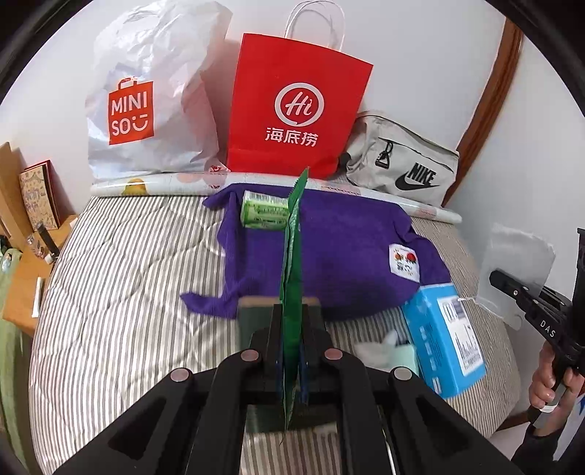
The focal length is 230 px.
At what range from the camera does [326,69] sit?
273 millimetres

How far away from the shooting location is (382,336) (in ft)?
0.876

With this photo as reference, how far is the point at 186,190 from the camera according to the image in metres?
0.328

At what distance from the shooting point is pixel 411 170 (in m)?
0.421

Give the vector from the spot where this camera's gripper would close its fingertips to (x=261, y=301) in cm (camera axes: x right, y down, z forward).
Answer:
(-2.4, 0.8, 6.4)

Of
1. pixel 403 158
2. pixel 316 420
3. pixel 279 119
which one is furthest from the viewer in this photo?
pixel 403 158

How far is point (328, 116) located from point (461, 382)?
0.458 m

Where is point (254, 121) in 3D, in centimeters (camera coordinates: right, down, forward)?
(-6.0, -22.9, 33.9)

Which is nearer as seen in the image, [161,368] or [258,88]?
[161,368]

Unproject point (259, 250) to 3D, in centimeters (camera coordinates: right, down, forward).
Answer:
(-4.0, -0.5, 30.3)

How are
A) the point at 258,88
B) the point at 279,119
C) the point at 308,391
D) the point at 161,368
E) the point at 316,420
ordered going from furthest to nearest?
the point at 279,119 → the point at 258,88 → the point at 161,368 → the point at 316,420 → the point at 308,391

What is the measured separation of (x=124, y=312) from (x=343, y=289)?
0.921ft

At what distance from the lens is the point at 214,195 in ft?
1.044

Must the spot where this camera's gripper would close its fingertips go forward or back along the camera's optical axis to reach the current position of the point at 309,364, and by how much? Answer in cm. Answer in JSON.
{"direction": "back", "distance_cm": 5.6}

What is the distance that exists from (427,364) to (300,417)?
20.0 cm

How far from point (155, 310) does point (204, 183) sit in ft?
0.680

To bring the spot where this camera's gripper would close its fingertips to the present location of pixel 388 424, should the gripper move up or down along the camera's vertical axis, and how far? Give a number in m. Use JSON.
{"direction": "down", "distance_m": 0.024}

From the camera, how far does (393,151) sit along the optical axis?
1.340ft

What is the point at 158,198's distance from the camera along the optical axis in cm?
32.7

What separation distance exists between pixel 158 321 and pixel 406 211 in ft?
1.668

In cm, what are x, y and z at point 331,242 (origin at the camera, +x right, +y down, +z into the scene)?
(6.7, -1.7, 34.7)

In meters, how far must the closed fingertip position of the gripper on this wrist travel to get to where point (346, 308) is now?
0.135

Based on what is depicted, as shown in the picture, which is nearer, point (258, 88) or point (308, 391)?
point (308, 391)

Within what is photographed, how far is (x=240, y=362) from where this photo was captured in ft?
0.244

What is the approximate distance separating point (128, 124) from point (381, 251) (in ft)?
1.504

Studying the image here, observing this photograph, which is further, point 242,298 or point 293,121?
point 293,121

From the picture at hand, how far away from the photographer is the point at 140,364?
0.586 feet
